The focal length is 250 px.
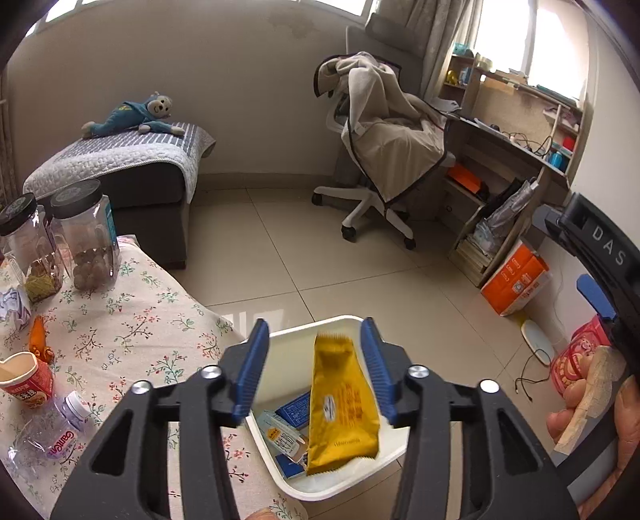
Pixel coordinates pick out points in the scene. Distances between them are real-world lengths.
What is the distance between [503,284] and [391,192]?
26.84 inches

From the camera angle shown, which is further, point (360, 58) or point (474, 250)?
point (474, 250)

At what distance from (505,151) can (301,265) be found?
1.31 m

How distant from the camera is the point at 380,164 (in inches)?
30.64

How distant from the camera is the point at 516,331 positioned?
33.19 inches

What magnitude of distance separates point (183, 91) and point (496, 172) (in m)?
1.65

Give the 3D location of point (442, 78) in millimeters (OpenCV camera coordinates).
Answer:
(837, -1230, 1112)

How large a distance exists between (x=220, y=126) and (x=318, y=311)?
0.94m

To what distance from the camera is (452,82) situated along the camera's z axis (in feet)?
3.67

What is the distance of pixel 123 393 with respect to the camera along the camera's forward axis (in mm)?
194

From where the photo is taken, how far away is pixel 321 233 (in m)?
1.06

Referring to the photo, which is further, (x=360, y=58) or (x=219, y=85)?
(x=219, y=85)

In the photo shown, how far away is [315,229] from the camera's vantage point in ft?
3.50

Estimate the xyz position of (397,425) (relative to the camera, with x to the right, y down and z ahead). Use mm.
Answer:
(26, 51, 63)

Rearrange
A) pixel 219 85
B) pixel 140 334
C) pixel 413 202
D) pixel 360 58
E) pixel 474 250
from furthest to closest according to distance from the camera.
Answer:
pixel 413 202 → pixel 474 250 → pixel 219 85 → pixel 360 58 → pixel 140 334

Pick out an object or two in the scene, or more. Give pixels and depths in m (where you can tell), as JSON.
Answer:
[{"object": "white bin", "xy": [286, 352], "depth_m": 0.339}, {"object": "orange wrapper", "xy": [38, 340]}, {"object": "low bed", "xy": [120, 160], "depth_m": 0.412}, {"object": "crushed bottle", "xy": [48, 432]}, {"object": "yellow snack wrapper", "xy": [344, 404]}, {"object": "floral table", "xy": [152, 320], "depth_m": 0.285}]

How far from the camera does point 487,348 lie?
2.418ft

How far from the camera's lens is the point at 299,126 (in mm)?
1145
